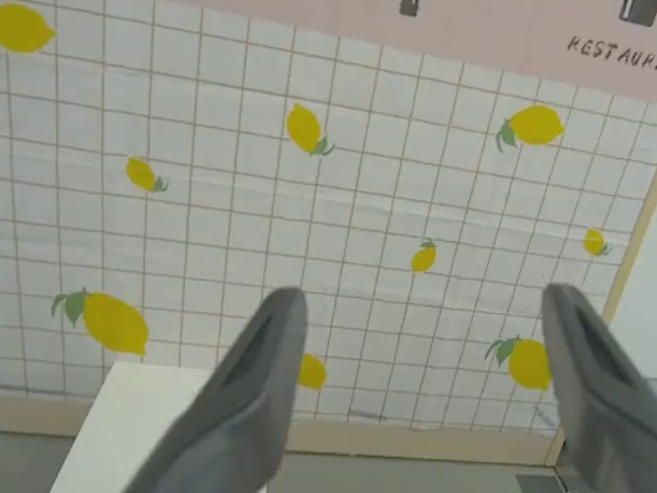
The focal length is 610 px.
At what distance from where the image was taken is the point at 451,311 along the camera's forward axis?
0.82 metres

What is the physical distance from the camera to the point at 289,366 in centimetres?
9.8

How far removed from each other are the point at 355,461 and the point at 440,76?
0.58 meters

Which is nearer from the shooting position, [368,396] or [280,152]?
[280,152]

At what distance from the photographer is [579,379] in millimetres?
81

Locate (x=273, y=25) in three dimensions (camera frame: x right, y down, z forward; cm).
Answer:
(-5.7, -23.8, 66.6)

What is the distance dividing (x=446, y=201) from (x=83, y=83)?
0.43m

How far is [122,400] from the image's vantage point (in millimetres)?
777

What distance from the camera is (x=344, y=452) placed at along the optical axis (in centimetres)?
92.0

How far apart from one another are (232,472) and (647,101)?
77.9cm

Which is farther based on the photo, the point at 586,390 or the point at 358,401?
the point at 358,401

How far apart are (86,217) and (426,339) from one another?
0.46 meters

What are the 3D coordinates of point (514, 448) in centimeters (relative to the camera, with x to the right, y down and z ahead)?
(29.5, 32.1, 92.8)

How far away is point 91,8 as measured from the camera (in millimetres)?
654

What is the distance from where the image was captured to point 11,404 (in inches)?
33.70

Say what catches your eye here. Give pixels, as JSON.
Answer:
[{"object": "white box", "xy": [135, 447]}]

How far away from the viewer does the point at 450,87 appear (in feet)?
2.29

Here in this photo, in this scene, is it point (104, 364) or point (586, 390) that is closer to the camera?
point (586, 390)
